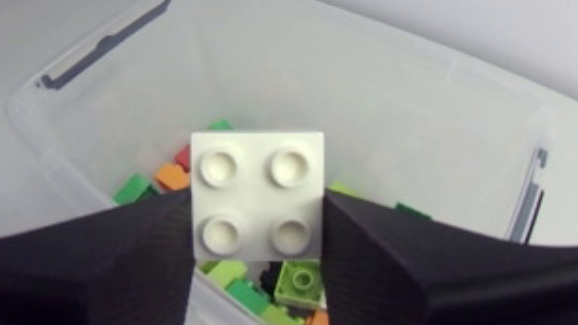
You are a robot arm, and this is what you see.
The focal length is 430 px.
Quick one: the point at [312, 209] nearer the lens than the point at [400, 188]?
a) Yes b) No
a)
Given the point at [156, 46] and the point at [338, 284], return the one closer to the camera.
a) the point at [338, 284] b) the point at [156, 46]
a)
How far does the camera sit from the point at [151, 164]?
a) 1.10 m b) 0.75 m c) 0.52 m d) 0.35 m
d)
Say the depth of the point at [543, 295]. Roughly is fine.
0.04 m
How far away does the point at [533, 170] sit from the point where this was shot?
a) 0.11 m b) 0.19 m
b)
